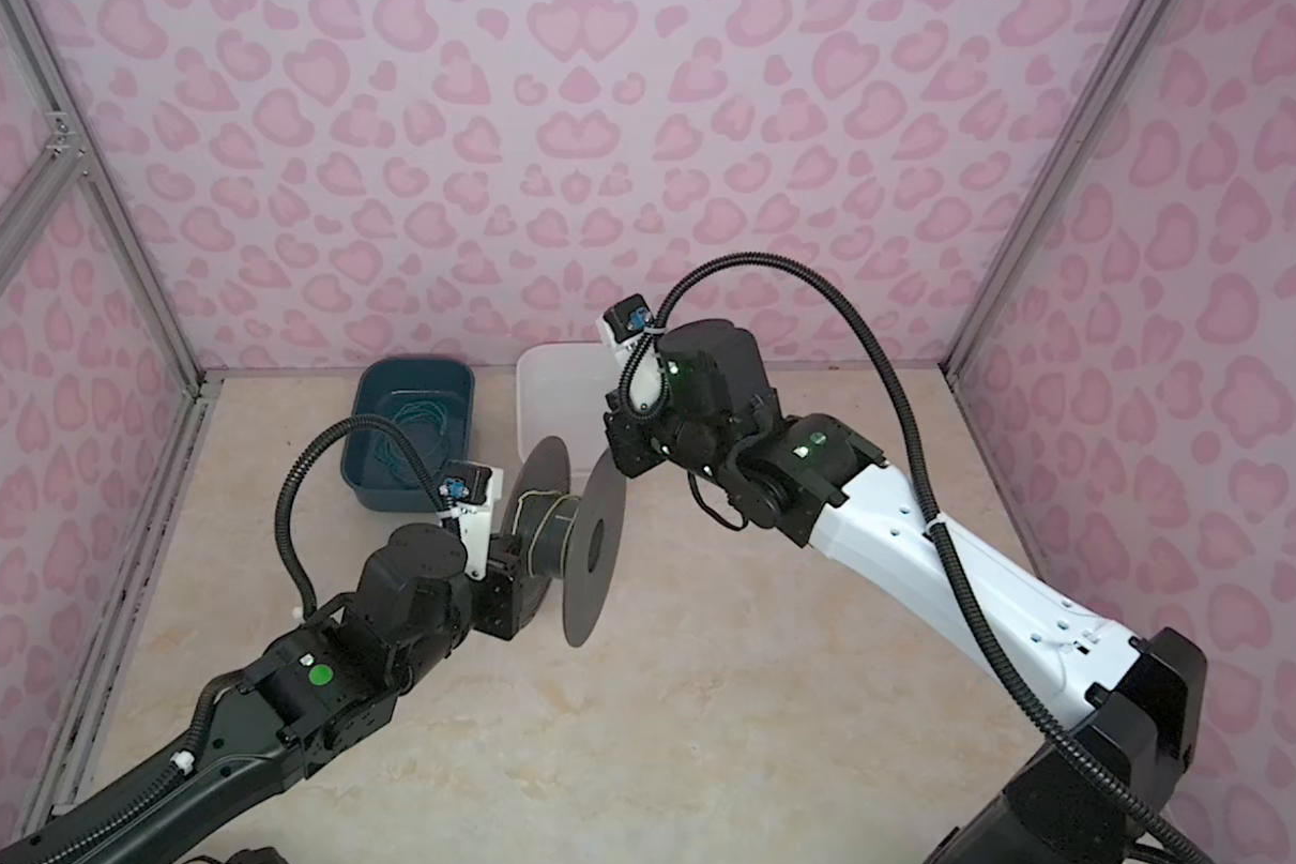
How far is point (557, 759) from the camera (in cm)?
86.4
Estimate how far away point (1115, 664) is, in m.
0.442
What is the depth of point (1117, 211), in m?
0.945
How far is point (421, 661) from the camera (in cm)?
57.8
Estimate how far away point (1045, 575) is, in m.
1.058
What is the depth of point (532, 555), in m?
0.772
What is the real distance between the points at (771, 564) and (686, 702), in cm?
22.3
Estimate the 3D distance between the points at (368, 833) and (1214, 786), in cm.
85.8
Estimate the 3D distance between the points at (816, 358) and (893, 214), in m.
0.265
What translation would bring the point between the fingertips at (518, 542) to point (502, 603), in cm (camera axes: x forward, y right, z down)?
-10.0, -1.1, 3.7
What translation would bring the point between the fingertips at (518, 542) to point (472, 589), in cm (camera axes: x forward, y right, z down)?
-10.9, -3.5, 2.4
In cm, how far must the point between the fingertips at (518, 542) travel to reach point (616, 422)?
15.6
